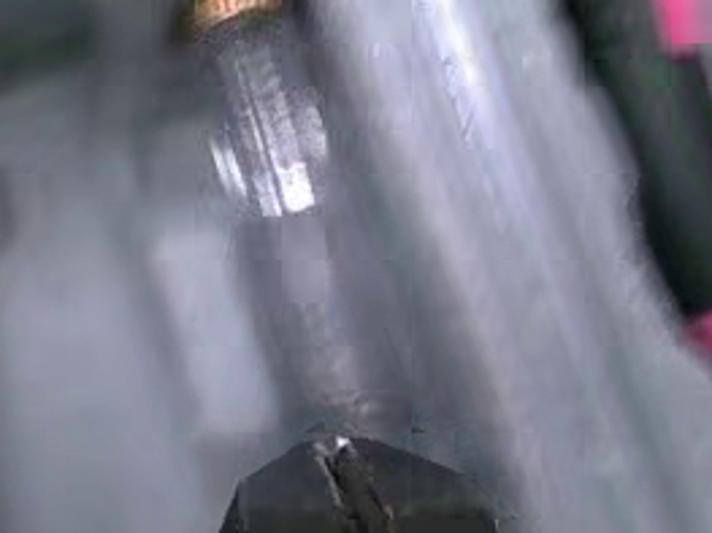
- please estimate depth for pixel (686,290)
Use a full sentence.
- Seen from the camera, pixel (686,290) lies at a depth of 10.8cm.
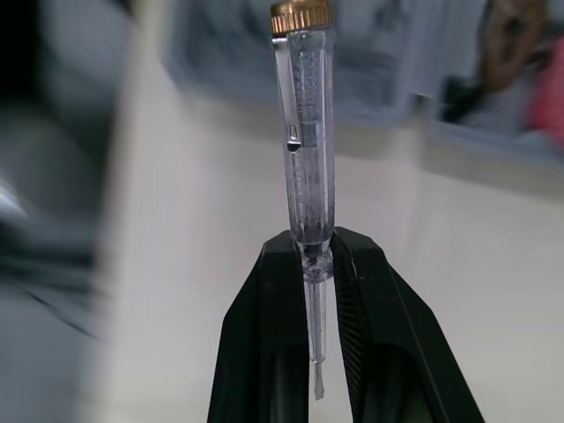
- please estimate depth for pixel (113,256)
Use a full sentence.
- Seen from the camera, pixel (113,256) lies at a depth of 19.0cm.
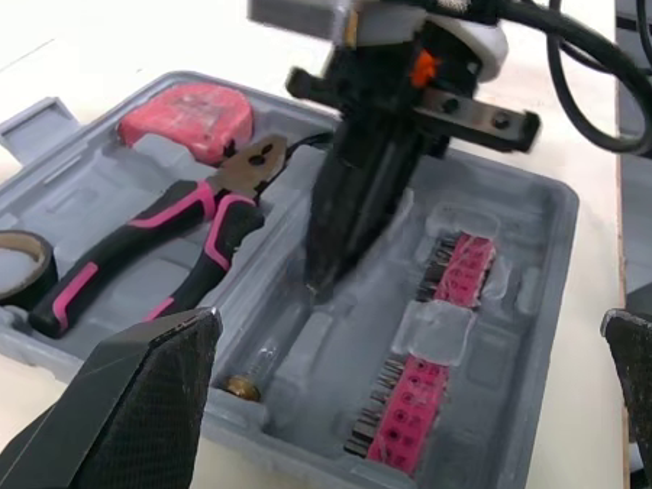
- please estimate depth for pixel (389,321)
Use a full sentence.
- Seen from the camera, pixel (389,321) lies at a depth of 23.0cm.
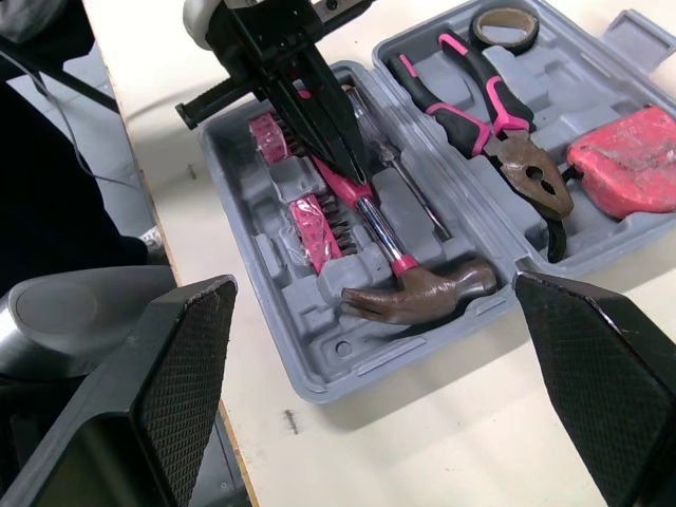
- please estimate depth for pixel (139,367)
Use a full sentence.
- Seen from the camera, pixel (139,367) lies at a depth of 6.1cm.
